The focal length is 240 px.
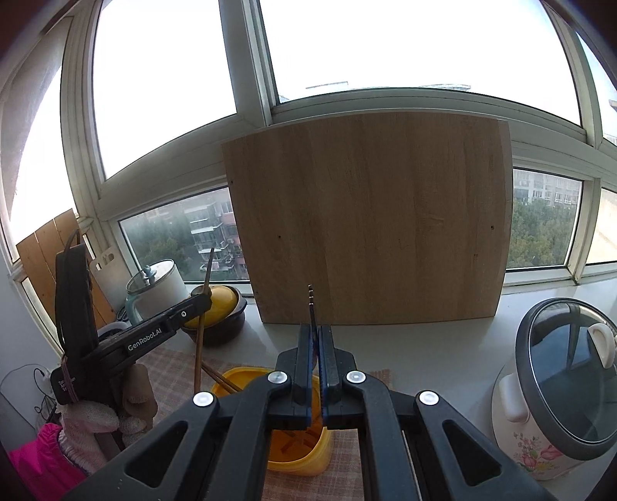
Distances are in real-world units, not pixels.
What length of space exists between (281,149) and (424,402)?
0.39 meters

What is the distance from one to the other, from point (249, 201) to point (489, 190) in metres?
0.44

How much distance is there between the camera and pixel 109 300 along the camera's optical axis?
2.011 ft

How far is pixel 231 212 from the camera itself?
56.1 centimetres

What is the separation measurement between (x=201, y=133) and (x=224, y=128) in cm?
6.0

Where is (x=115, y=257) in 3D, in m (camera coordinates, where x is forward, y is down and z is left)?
(0.643, -0.037, 0.707)

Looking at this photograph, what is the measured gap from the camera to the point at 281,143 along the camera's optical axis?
1.169 feet

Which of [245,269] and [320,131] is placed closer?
[320,131]

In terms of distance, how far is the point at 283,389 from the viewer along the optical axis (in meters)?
0.07

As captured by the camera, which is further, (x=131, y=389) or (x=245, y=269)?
(x=245, y=269)

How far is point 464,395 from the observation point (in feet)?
0.93

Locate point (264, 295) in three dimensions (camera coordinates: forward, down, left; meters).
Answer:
(0.499, 0.060, 0.099)

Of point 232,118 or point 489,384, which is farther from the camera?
point 232,118

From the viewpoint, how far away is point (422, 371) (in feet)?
1.14

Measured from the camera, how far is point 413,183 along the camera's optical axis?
34.1 cm

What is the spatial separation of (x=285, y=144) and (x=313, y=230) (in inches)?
6.22

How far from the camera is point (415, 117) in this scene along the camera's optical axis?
300 mm
